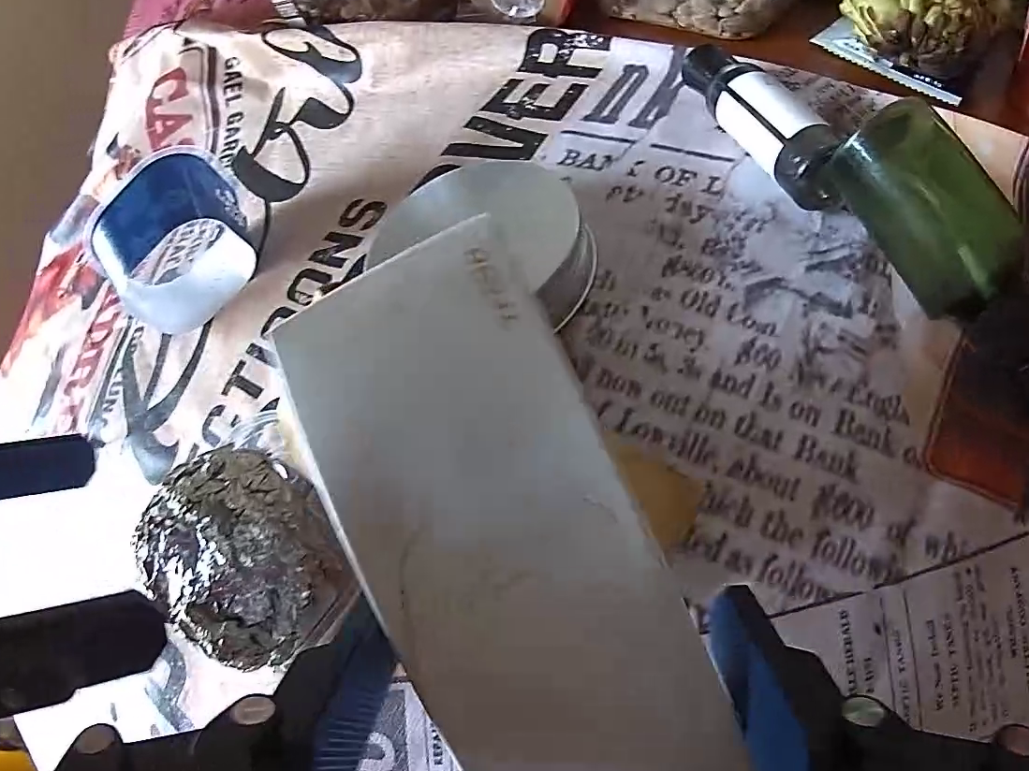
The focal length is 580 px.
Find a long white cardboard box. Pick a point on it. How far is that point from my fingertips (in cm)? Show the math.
Where the fingertips would meet: at (556, 612), depth ≈ 12.9 cm
Long white cardboard box: at (512, 583), depth ≈ 8.8 cm
Ahead = object depth - fingertip depth = 8.8 - 12.9 = -4.1 cm
Right of the fingertips ≈ -0.7 cm
Down from the fingertips ≈ -1.6 cm
Straight-line distance = √(ahead² + right² + down²) = √((-4.1)² + (-0.7)² + (-1.6)²) = 4.5 cm
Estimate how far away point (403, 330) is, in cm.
9.3
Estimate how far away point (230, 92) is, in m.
0.251
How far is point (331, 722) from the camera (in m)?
0.075
